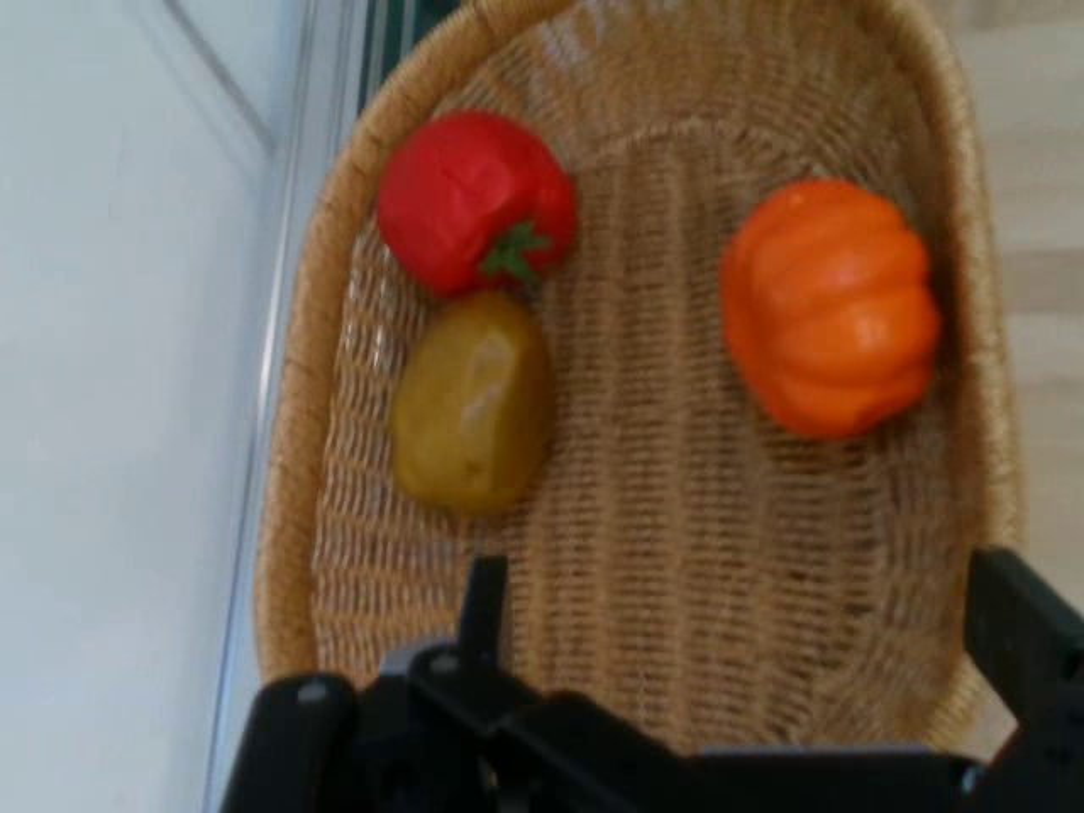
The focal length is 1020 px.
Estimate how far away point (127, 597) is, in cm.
50.6
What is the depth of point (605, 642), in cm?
38.3
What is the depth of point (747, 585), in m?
0.367
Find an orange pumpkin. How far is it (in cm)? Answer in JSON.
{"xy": [830, 307], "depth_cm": 30.8}
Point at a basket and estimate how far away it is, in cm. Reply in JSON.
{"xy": [300, 490], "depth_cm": 40.1}
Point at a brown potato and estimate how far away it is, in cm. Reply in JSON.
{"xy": [473, 400], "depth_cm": 38.5}
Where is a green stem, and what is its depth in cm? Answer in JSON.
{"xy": [510, 251], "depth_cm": 42.0}
